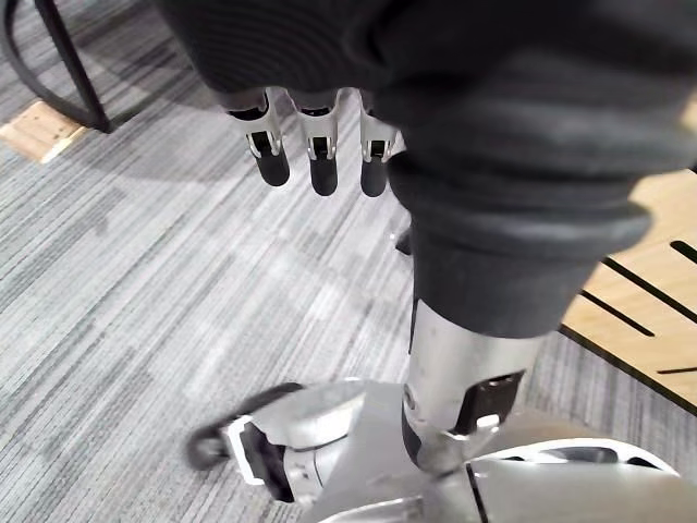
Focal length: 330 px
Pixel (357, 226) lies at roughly 701 millimeters from the camera.
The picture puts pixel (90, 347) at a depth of 482 millimeters.
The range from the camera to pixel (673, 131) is 47 millimeters.
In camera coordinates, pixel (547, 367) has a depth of 714 millimeters.
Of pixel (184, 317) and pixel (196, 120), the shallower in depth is pixel (184, 317).
